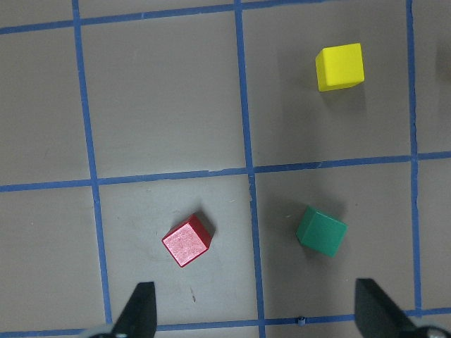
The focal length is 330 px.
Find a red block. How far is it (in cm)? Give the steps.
Location: (187, 241)
Edge pixels: (170, 253), (204, 228)
Apparent span = sqrt((204 - 170)^2 + (253 - 228)^2) = 42 px
Physical span: about 6.1 cm
Depth = focal length * physical span / apparent span = 330 * 6.1 / 42 = 47.9 cm
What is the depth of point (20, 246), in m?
0.513
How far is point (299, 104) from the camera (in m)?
0.481
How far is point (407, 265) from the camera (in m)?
0.494
